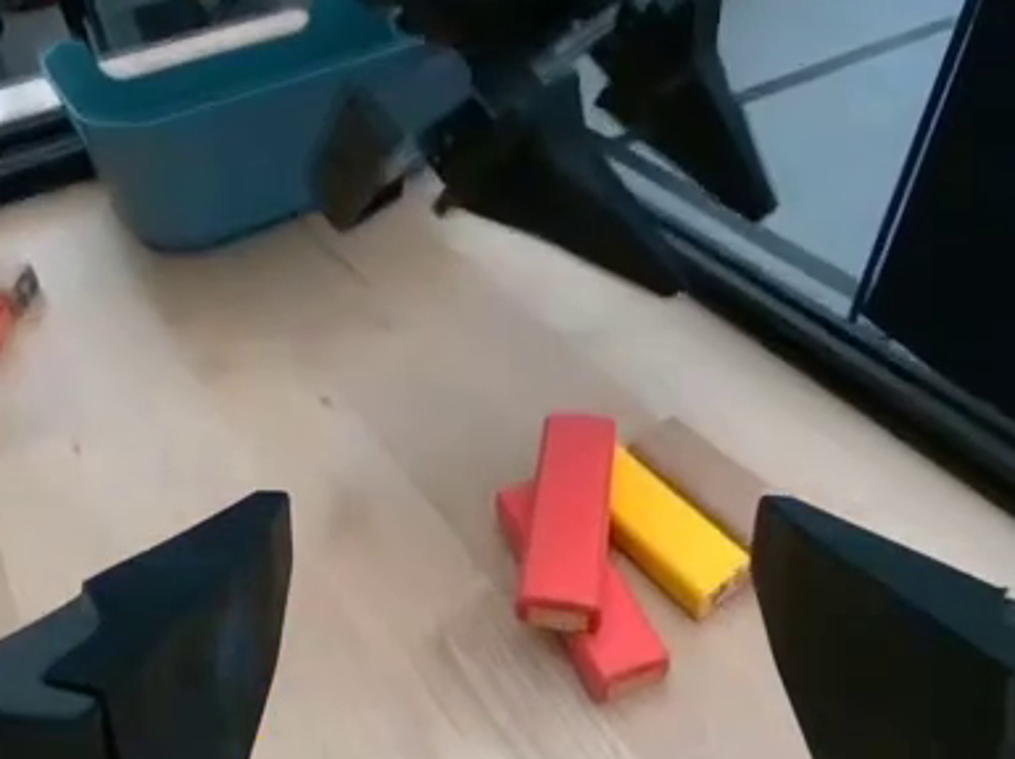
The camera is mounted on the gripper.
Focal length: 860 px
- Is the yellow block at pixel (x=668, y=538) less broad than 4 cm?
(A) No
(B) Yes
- B
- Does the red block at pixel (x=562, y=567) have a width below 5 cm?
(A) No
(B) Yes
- B
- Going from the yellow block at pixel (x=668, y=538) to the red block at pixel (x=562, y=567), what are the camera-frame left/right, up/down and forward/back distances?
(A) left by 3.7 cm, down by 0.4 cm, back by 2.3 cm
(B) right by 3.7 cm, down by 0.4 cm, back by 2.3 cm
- A
